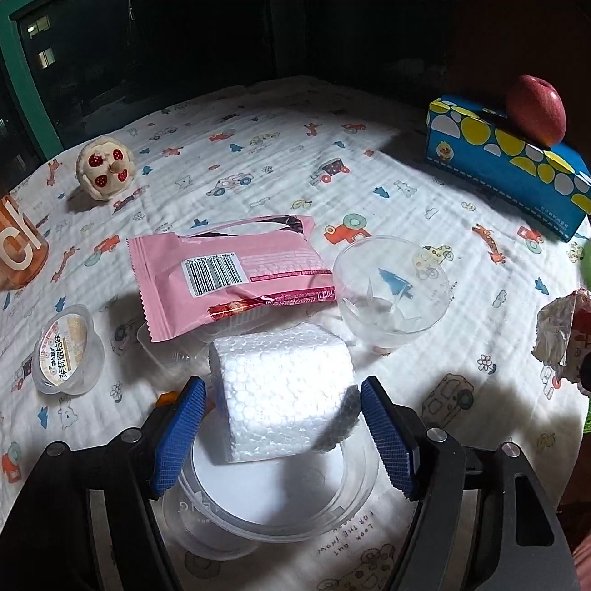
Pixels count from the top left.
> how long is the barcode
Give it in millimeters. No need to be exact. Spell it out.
thirty millimetres
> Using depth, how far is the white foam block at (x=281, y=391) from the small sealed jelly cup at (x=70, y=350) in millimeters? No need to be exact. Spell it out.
one hundred sixty-four millimetres
